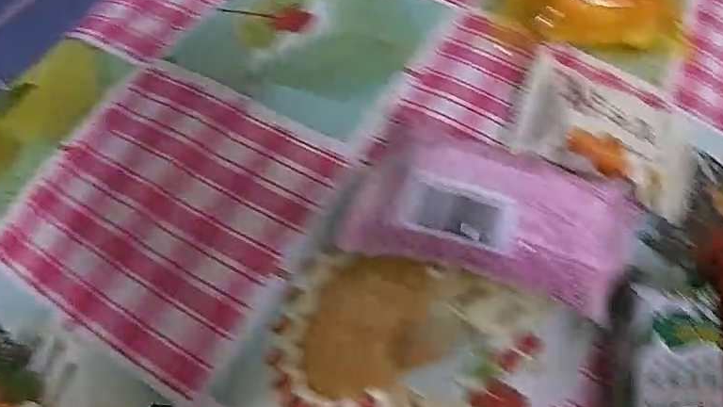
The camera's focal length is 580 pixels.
To keep the snack packet at [586, 119] in the shot while discarding one half, left or right, which half goes?
left
If the pink packet at [444, 200] and the snack packet at [586, 119] swapped places, would the pink packet at [444, 200] end up farther left in the picture?
no
If the image is revealed gradually from the bottom up, which of the pink packet at [444, 200] or the snack packet at [586, 119] appears first?
the pink packet
